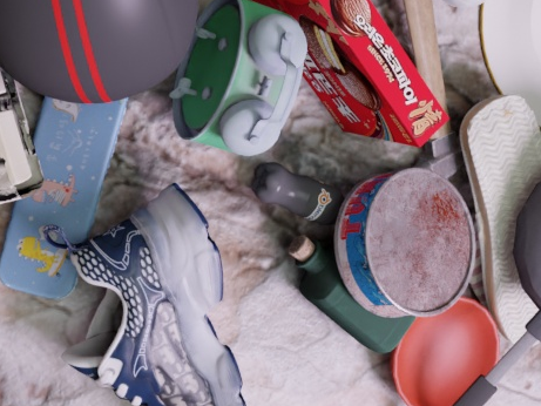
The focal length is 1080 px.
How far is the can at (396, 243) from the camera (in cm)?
95.0
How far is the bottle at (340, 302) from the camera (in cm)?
97.7
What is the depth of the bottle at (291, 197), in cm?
96.2
